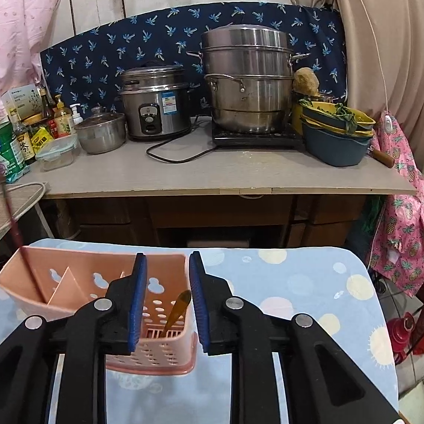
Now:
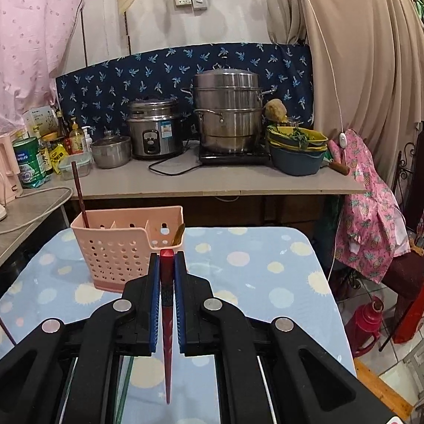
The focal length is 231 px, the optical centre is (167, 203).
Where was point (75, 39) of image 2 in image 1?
[61, 8]
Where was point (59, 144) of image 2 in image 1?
[42, 128]
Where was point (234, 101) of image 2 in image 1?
[257, 64]
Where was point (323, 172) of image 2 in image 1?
[365, 163]
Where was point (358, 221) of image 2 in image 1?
[401, 225]
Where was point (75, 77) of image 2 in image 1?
[61, 48]
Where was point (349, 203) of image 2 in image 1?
[393, 203]
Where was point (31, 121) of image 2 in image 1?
[10, 103]
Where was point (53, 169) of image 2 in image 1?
[35, 157]
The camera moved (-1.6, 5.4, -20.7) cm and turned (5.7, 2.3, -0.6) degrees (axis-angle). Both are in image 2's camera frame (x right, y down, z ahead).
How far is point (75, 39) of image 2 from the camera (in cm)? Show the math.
Match in image 1: (61, 8)
Lens distortion: too large to triangulate
Estimated depth ≈ 108.1 cm
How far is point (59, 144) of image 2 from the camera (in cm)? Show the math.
Match in image 1: (42, 128)
Lens distortion: too large to triangulate
Estimated depth ≈ 103.2 cm
